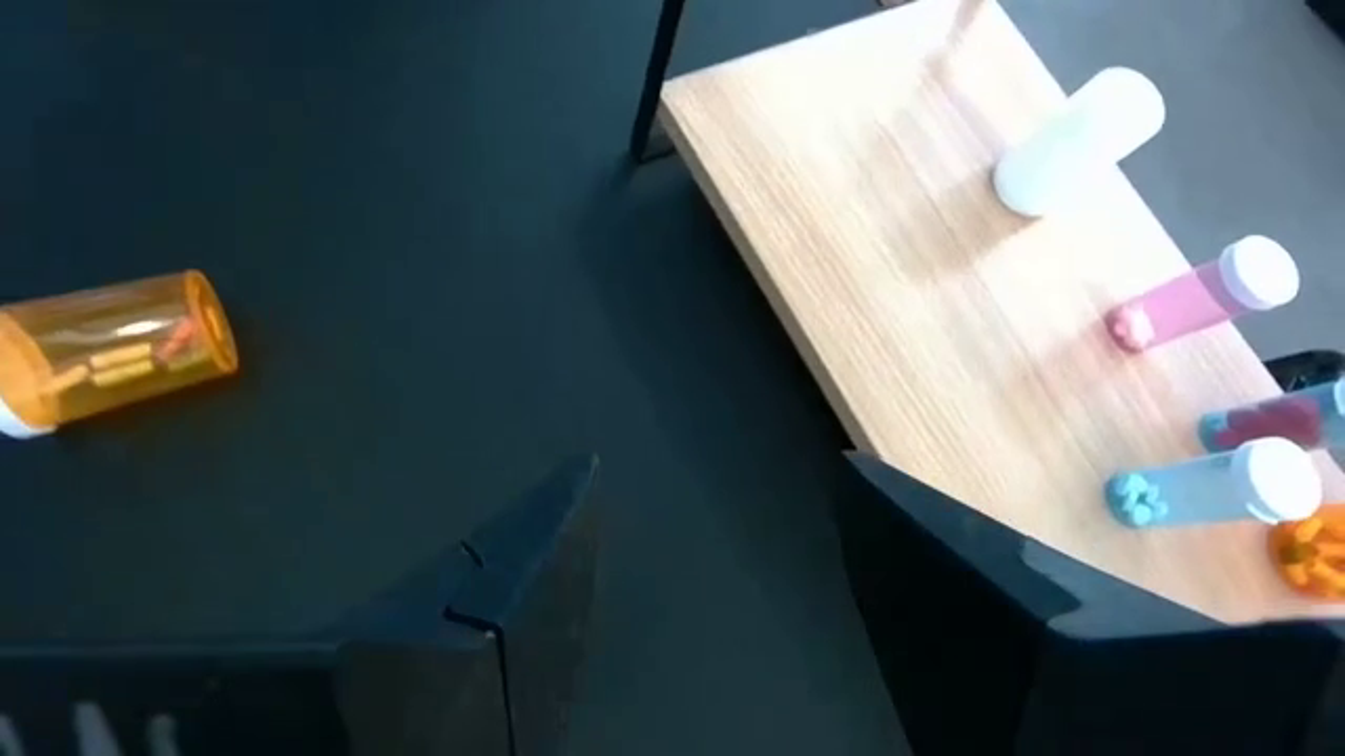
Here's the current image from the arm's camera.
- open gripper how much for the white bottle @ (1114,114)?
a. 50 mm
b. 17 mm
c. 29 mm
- c. 29 mm
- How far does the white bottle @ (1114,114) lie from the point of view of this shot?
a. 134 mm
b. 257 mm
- b. 257 mm
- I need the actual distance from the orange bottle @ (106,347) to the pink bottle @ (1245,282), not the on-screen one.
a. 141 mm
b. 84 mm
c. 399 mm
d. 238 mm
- c. 399 mm
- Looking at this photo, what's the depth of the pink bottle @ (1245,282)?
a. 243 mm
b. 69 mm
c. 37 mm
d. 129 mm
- a. 243 mm
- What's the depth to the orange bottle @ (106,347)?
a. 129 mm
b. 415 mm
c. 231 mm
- c. 231 mm
